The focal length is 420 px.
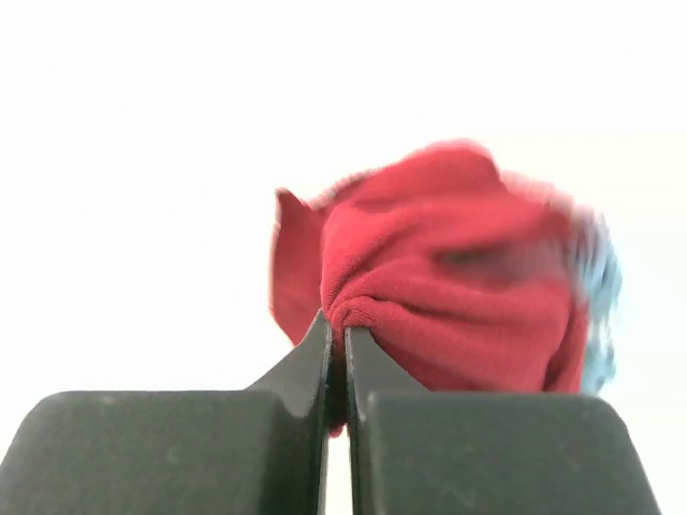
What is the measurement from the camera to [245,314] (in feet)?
1.606

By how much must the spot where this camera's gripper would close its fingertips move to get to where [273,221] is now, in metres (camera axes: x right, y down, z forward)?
(-0.088, -0.071, 0.386)

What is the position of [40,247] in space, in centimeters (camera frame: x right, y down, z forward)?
(-39.3, -2.0, 54.0)

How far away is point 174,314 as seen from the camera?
0.494 m

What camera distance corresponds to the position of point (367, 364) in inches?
3.66

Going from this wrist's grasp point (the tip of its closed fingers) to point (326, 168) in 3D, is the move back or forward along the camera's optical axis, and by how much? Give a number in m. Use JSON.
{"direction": "forward", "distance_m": 0.295}

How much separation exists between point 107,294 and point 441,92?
1.449 ft

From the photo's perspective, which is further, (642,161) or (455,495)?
(642,161)

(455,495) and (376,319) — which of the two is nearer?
(455,495)

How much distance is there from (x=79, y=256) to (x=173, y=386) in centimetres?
21.7

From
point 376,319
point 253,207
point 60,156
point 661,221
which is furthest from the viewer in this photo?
point 253,207

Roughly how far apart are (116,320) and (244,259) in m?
0.165

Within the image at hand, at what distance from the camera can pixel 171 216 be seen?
523 millimetres

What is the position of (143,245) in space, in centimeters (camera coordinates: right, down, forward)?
(-25.4, -2.2, 53.2)

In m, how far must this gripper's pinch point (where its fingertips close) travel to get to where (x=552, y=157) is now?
0.363

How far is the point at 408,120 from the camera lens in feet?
1.300

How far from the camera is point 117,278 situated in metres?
0.516

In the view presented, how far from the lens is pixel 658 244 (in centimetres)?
37.0

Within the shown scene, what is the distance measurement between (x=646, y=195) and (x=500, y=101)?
0.160m

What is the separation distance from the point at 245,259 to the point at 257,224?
0.161 ft

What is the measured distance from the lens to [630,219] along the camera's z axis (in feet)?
1.284

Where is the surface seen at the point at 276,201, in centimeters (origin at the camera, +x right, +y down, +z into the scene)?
(-7.5, -6.8, 46.9)

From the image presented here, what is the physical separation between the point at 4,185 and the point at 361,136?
1.287ft

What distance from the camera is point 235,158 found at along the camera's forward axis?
1.402ft

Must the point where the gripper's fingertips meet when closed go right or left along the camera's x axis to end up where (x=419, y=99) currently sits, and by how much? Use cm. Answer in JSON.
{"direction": "right", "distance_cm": 7.1}

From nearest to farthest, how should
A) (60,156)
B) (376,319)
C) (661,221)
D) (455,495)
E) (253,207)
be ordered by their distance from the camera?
(455,495), (376,319), (661,221), (60,156), (253,207)

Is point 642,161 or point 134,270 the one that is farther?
point 134,270
